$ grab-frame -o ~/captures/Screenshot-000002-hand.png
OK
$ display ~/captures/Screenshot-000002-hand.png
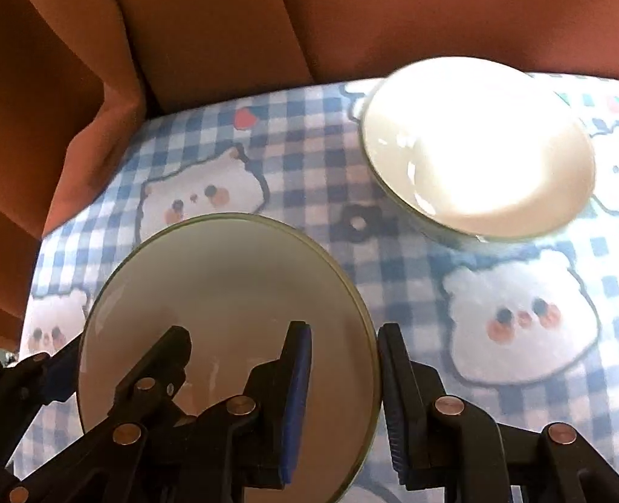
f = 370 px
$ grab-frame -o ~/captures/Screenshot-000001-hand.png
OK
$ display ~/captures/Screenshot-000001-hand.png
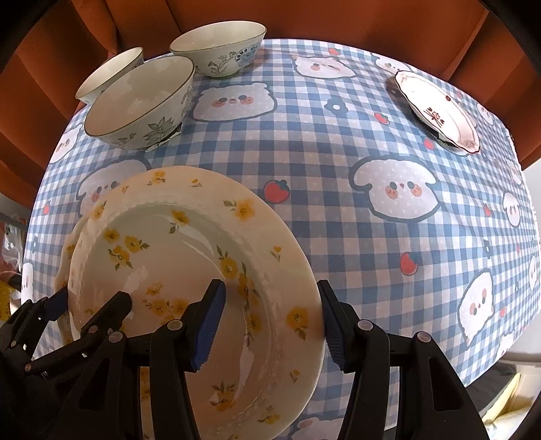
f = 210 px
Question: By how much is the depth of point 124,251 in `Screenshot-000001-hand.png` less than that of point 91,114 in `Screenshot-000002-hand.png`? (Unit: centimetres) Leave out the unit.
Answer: 22.2

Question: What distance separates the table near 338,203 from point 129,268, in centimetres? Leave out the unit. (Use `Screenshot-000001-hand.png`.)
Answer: 18.7

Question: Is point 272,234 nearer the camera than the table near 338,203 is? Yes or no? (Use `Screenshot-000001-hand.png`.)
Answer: yes

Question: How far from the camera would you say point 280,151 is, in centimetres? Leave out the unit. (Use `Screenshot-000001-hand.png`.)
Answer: 19.4

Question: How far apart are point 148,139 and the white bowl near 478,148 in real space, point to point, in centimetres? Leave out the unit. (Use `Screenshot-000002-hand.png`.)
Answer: 27.0

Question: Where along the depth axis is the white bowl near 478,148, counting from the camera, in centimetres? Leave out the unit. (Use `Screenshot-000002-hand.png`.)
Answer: 20.9

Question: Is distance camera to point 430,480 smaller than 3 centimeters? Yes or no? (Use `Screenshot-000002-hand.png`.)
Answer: no

